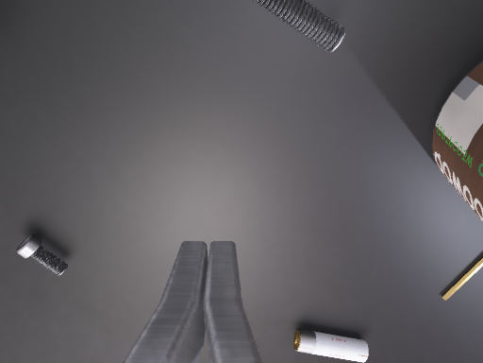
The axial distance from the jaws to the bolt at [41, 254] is 7.8 centimeters.
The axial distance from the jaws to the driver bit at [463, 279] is 8.5 centimeters.
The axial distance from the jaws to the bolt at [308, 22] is 7.0 centimeters.
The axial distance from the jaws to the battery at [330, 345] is 7.7 centimeters.
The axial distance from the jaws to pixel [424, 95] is 8.5 centimeters.
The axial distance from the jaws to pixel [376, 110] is 8.5 centimeters.
